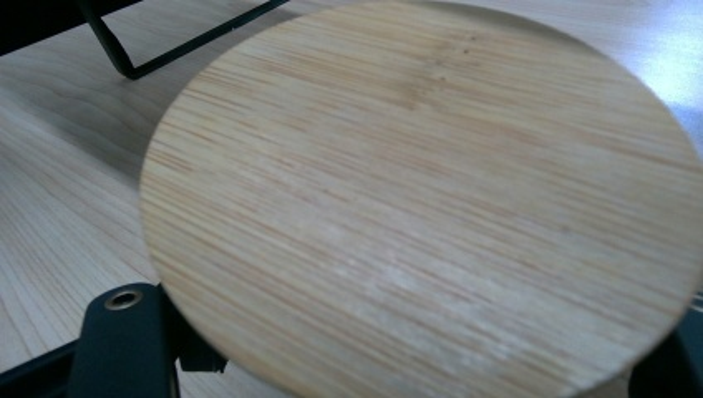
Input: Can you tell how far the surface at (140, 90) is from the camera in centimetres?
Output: 24.9 centimeters.
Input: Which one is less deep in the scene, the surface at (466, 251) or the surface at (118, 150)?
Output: The surface at (466, 251).
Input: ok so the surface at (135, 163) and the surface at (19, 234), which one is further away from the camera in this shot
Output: The surface at (135, 163).
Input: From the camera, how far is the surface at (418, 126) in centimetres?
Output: 7.6 centimeters.
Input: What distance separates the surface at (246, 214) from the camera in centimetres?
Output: 6.9 centimeters.
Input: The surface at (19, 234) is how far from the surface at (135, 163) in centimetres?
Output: 5.9 centimeters.
